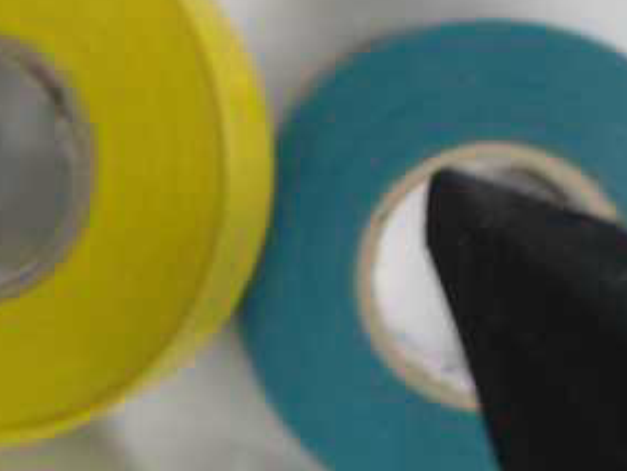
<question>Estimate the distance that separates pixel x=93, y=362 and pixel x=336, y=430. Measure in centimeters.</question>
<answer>3.7 centimeters</answer>
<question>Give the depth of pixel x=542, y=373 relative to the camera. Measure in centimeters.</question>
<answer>14.4 centimeters</answer>
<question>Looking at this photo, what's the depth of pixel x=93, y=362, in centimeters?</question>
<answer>17.2 centimeters</answer>
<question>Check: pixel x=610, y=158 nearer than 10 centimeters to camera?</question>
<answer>no</answer>
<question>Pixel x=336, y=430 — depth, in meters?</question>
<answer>0.192 meters</answer>
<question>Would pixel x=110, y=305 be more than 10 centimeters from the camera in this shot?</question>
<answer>yes</answer>
